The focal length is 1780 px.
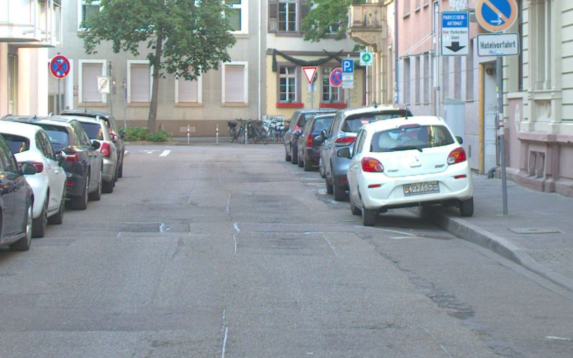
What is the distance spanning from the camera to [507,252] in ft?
67.4

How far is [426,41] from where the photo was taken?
5409 centimetres

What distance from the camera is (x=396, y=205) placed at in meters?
25.4

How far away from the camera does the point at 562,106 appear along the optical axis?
32.0m

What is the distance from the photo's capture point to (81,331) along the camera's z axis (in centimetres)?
1294

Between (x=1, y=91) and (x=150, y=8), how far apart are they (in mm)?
35013

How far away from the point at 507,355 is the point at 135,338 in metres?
2.58

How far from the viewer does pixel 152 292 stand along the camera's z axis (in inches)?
621

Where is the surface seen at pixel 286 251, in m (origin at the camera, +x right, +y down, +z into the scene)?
(0.00, 0.81, 20.10)

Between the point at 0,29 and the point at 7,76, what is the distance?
3137mm

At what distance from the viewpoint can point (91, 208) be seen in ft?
93.2

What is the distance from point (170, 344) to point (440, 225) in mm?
14028

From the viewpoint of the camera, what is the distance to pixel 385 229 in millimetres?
24004

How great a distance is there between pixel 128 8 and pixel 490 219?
5669 centimetres

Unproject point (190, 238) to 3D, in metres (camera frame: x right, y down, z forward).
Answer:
(-1.15, 0.71, 21.40)

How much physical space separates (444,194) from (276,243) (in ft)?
14.7

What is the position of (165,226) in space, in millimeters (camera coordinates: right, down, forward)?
(-1667, 643, 24508)

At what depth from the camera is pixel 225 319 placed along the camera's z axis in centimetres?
1361
